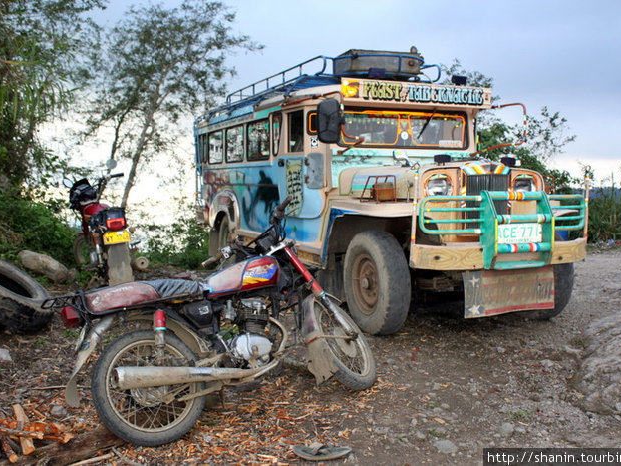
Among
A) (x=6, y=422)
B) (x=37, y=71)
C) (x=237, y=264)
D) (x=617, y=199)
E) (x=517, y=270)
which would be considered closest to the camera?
(x=6, y=422)

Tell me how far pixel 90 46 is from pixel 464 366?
1100cm

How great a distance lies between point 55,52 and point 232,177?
284 centimetres

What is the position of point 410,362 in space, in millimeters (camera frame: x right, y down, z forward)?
(810, 1053, 4890)

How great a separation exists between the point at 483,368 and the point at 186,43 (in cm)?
1130

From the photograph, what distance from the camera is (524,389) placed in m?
4.24

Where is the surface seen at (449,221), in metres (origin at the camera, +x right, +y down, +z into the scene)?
(1.08, -0.09, 4.71)

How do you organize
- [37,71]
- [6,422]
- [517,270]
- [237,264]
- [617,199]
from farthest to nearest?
1. [617,199]
2. [37,71]
3. [517,270]
4. [237,264]
5. [6,422]

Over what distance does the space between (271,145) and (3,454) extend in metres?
4.85

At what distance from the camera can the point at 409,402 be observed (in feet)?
13.4

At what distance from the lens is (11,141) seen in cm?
936

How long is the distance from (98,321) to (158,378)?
1.62 feet

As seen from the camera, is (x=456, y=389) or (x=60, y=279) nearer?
(x=456, y=389)

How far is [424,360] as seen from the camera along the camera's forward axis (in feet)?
16.2

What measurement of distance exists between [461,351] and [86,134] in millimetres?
10862

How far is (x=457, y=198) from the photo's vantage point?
4.65 meters

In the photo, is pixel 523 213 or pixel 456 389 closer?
pixel 456 389

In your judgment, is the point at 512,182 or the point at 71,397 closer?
the point at 71,397

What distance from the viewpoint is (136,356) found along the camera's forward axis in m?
3.50

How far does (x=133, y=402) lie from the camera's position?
353 cm

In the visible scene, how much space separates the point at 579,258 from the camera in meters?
5.16

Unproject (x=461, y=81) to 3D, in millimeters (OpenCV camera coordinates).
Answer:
(1696, -1707, 6780)

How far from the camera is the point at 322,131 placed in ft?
18.7
